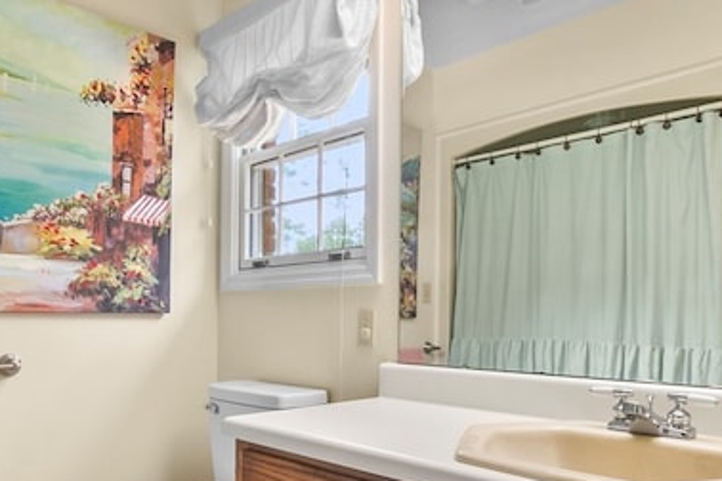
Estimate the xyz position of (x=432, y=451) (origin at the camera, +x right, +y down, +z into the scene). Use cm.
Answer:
(12, 37, 102)

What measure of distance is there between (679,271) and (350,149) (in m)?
1.15

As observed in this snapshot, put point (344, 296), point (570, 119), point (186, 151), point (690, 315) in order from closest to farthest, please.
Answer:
point (690, 315) → point (570, 119) → point (344, 296) → point (186, 151)

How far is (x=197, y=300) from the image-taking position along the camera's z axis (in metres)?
2.37

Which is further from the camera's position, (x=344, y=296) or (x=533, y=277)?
(x=344, y=296)

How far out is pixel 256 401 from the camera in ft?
6.24

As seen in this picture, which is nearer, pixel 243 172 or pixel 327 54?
pixel 327 54

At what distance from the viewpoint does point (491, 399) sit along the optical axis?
4.79 ft

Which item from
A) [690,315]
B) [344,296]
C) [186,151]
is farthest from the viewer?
[186,151]

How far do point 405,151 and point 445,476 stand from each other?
114 centimetres

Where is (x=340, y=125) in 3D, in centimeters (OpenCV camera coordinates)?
(-7, -40, 214)

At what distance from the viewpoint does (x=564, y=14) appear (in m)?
1.54

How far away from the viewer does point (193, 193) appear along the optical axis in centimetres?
240

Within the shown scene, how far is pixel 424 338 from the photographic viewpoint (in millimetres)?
1708

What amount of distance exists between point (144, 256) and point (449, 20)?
132 cm

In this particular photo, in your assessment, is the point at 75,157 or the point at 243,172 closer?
the point at 75,157

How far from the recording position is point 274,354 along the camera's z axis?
217cm

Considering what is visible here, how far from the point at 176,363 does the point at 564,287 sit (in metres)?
1.51

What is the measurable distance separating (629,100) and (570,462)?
0.81 meters

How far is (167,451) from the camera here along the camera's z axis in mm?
2223

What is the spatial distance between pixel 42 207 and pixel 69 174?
0.15 meters

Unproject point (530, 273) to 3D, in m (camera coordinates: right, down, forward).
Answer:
(0.43, 0.09, 1.54)

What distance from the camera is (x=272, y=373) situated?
216 cm
